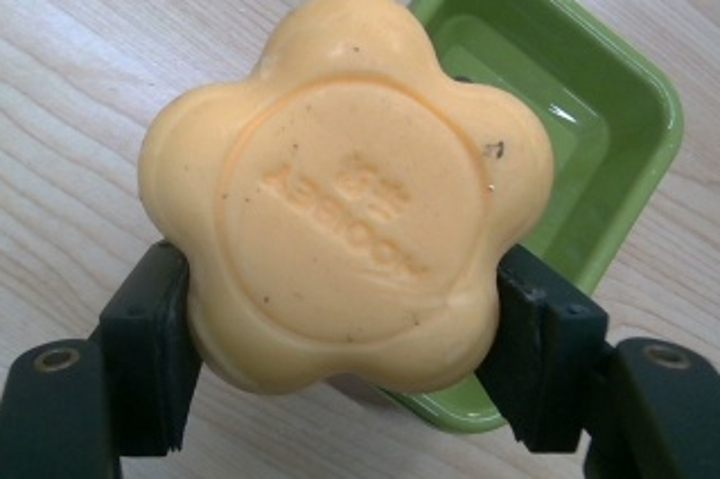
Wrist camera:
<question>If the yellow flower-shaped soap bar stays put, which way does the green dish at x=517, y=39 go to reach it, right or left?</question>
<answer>left</answer>
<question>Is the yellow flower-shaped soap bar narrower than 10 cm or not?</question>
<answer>yep</answer>
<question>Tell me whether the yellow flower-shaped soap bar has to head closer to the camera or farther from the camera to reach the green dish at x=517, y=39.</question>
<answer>farther</answer>
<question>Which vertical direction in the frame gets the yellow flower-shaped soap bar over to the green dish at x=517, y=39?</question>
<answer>up</answer>
